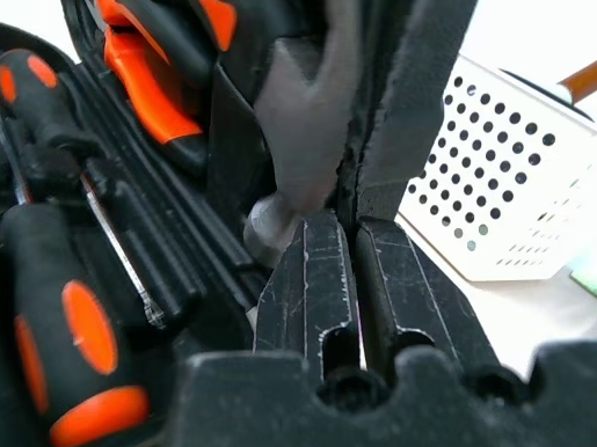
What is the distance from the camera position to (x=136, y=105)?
0.184m

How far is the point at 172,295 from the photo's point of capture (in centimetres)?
11.4

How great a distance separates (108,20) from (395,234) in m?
0.174

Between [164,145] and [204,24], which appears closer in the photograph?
[204,24]

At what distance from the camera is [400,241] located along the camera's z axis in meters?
0.073

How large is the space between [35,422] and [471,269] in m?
0.290

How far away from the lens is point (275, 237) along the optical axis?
102 millimetres

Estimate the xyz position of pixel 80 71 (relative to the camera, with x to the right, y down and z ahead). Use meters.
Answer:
(-0.105, -0.074, 0.222)

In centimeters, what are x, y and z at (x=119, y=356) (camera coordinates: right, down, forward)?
(-3.5, 2.6, 9.0)

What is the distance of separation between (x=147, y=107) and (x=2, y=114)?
61mm

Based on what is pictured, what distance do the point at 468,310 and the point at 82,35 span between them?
0.250m

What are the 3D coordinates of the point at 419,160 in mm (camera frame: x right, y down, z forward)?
(23, -12, 85)

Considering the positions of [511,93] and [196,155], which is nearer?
[196,155]

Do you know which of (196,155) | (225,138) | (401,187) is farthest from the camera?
(196,155)

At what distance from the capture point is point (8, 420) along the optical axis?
0.102 m

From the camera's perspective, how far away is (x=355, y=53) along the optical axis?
73mm

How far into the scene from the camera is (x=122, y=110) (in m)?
0.198

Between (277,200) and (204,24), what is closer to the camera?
(277,200)

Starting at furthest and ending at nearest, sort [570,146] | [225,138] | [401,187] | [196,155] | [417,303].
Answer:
[570,146]
[196,155]
[225,138]
[401,187]
[417,303]

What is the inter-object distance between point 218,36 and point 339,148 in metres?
0.055

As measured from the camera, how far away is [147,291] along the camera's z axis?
0.383ft

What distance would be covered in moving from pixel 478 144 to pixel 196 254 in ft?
0.844

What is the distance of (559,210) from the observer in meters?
0.325
